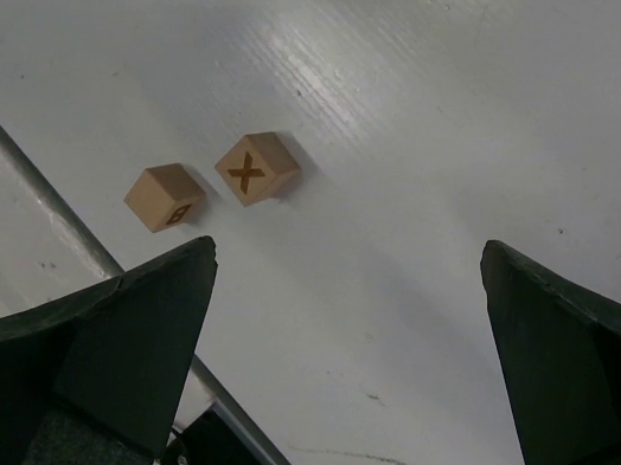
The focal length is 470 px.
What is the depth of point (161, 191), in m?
0.283
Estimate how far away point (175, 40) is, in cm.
29.3
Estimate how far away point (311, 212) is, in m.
0.286
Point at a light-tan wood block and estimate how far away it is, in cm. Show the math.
Position in the image: (166, 194)
Edge pixels: (140, 219), (187, 172)
Span in pixels = √((187 − 140)² + (219 − 172)²) = 66 px
Physical span ≈ 4.1 cm
Distance from the camera = focal length × physical span ÷ span in pixels = 470 × 4.1 ÷ 66 = 29.2 cm
